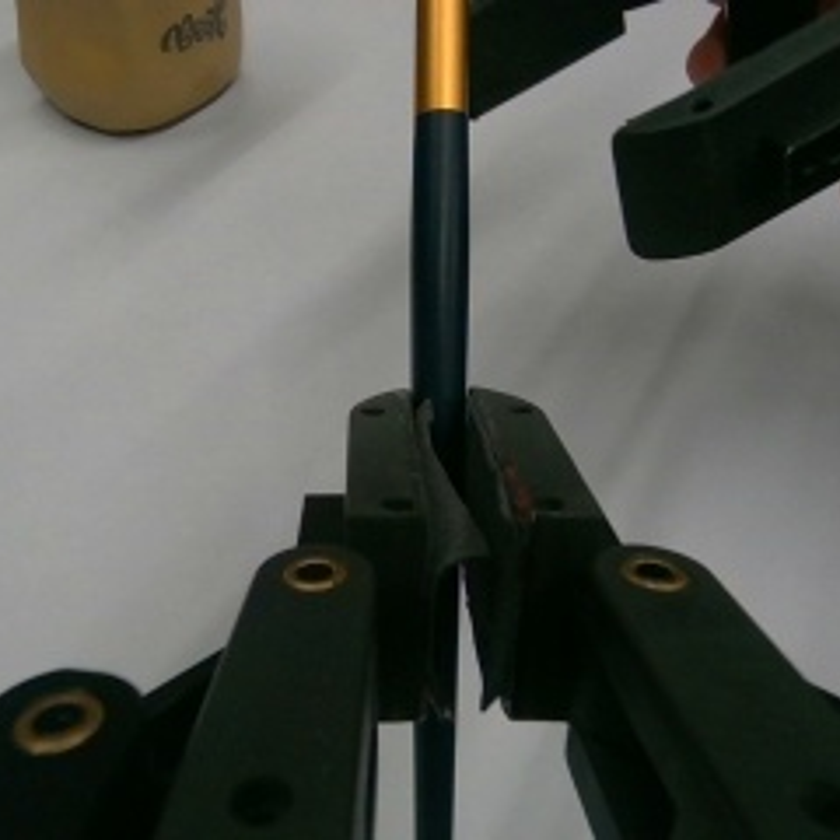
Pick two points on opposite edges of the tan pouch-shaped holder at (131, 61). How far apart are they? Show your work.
True span ≈ 7.8 cm
Opposite edges: (26, 66), (236, 66)
Apparent span = 236 − 26 = 210 px
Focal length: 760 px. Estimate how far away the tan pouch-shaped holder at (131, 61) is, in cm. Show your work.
Distance from the camera = focal length × true span / apparent span = 760 × 7.8 / 210 = 28.2 cm
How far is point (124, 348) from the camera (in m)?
0.226
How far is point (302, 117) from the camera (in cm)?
30.7
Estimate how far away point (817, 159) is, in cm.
11.9
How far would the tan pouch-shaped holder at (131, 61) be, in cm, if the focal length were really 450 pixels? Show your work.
Distance from the camera = focal length × true span / apparent span = 450 × 7.8 / 210 = 16.7 cm
